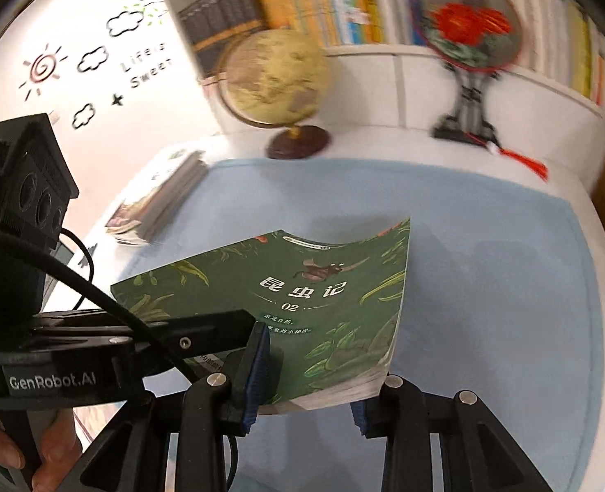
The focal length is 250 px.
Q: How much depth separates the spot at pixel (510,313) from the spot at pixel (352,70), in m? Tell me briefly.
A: Roughly 0.221 m farther from the camera.
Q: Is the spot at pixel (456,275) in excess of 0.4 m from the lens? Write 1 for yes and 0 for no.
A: 0
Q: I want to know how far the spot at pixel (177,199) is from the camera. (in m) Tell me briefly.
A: Estimated at 0.471 m.
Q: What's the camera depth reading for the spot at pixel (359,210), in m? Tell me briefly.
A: The depth is 0.333 m.
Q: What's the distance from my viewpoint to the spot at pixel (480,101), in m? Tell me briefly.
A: Roughly 0.341 m from the viewpoint.
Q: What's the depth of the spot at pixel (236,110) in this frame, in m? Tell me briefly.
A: Somewhere near 0.421 m.
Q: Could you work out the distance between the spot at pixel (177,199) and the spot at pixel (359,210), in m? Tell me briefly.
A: Around 0.364 m.
